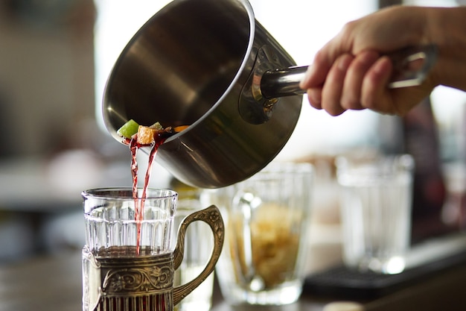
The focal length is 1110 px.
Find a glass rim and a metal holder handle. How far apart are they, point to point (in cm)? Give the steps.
Glass rim: pixel (127, 193), depth ≈ 86.5 cm
Metal holder handle: pixel (179, 249), depth ≈ 87.4 cm
Gap in the image plane ≈ 6.0 cm
Depth gap = 87.4 - 86.5 = 0.9 cm
Straight-line distance = sqrt(gap in the image plane^2 + depth gap^2) = sqrt(6.0^2 + 0.9^2) = 6.1 cm
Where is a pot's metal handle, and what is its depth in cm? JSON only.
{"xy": [402, 76], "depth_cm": 75.5}
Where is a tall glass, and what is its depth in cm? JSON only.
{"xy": [266, 235], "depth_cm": 103.4}
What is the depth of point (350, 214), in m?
1.270
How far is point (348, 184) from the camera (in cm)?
126.3
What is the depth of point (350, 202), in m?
1.263
